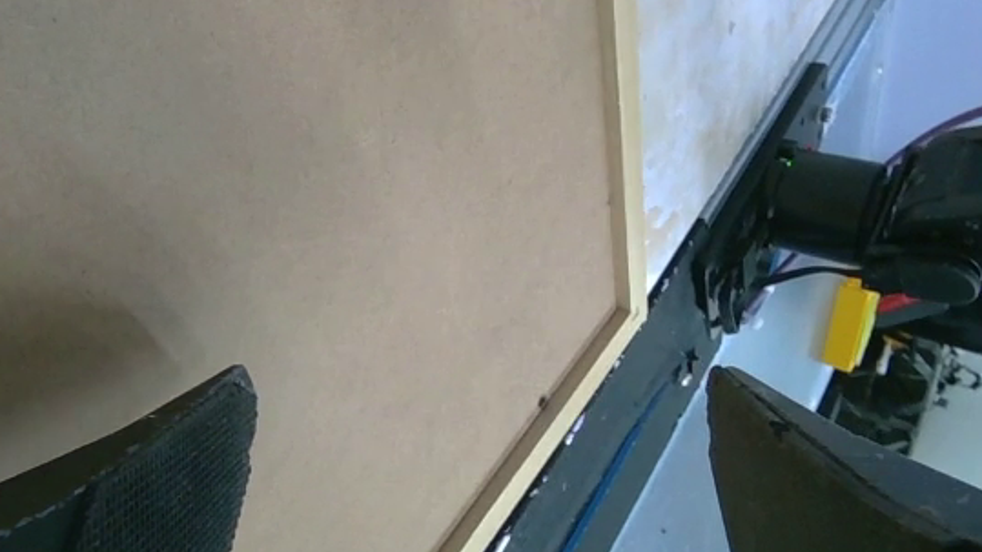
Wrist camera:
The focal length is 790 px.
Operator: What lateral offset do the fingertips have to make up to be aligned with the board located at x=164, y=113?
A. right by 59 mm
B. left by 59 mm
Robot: B
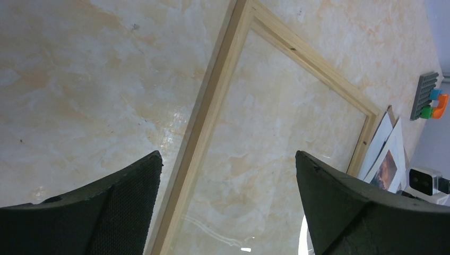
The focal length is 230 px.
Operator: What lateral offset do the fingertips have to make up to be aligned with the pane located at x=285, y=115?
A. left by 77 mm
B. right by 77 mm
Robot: B
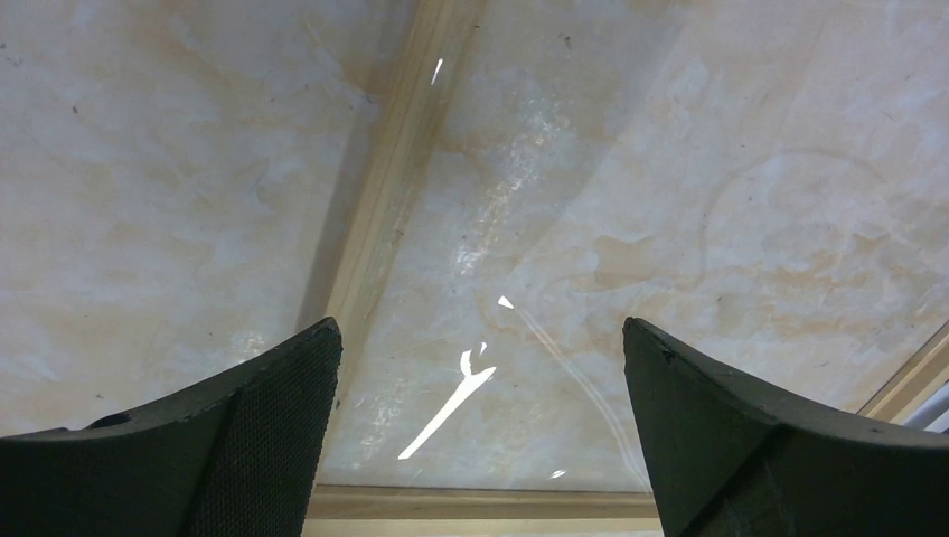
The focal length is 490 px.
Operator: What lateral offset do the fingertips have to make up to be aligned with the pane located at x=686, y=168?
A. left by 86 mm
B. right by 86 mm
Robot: B
